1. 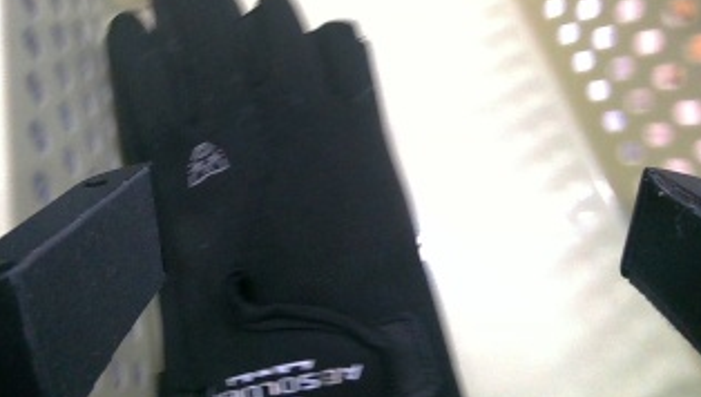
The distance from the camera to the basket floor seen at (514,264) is 19.0 cm.
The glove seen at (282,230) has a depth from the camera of 16.3 cm.
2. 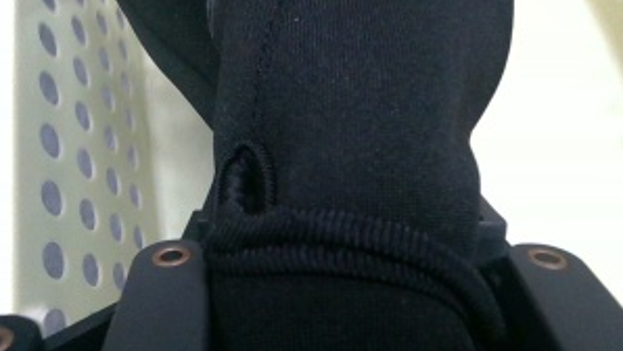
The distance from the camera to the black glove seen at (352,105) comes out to 7.0 cm.
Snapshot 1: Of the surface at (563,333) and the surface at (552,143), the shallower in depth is the surface at (563,333).
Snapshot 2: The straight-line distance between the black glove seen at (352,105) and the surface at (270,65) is 1.5 cm.
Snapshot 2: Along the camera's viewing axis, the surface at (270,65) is 7.5 cm out.
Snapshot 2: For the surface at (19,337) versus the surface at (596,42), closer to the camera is the surface at (19,337).
